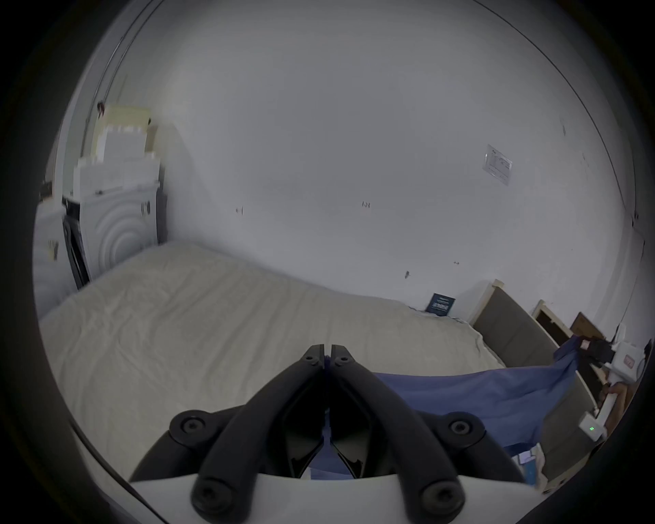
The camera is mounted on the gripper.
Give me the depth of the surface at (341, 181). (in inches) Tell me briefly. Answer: The surface at (341, 181) has a depth from the camera of 33.8 inches.
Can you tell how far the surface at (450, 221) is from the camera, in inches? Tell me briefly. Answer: The depth of the surface at (450, 221) is 34.0 inches.
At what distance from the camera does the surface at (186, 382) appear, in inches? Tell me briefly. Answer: In this image, the depth of the surface at (186, 382) is roughly 13.6 inches.
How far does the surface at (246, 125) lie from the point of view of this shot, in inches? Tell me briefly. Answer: Seen from the camera, the surface at (246, 125) lies at a depth of 30.5 inches.
